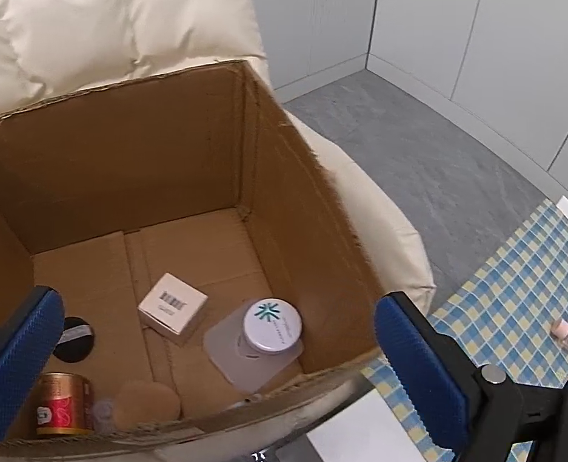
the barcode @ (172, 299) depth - 36 cm
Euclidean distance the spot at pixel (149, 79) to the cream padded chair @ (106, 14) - 15 cm
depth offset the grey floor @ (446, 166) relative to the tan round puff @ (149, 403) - 86 cm
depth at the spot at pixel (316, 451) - 30 cm
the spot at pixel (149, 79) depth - 30 cm
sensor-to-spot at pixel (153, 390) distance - 34 cm
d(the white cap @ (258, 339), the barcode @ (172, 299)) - 10 cm
